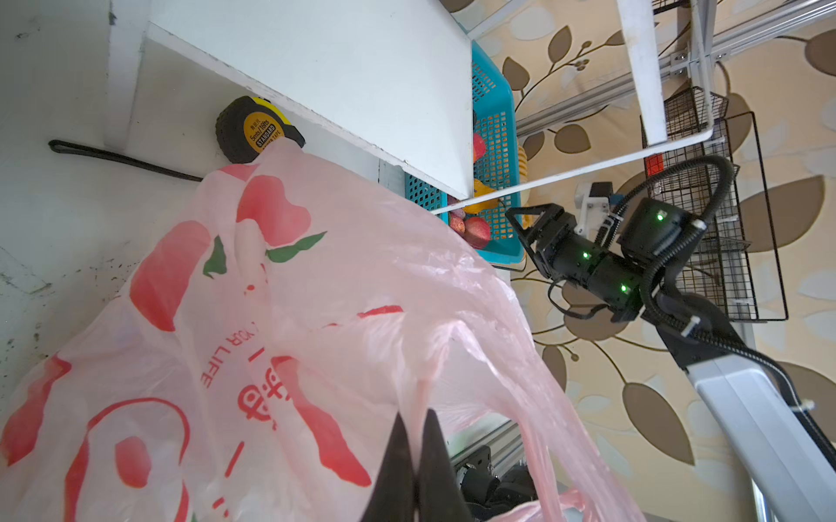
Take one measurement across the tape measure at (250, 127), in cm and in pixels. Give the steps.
True span ≈ 6.8 cm
Endpoints: (217, 137), (286, 117)
Span in the image = √((286 − 217)² + (137 − 117)²) = 72 px
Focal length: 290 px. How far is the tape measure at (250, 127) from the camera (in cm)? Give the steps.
Distance from the camera = focal length × true span ÷ span in the image = 290 × 6.8 ÷ 72 = 27.4 cm
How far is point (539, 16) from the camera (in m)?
0.535
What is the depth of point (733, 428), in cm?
28.9
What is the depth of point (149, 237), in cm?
24.7
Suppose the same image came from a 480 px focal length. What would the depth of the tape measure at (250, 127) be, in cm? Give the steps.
Distance from the camera = focal length × true span ÷ span in the image = 480 × 6.8 ÷ 72 = 45.3 cm
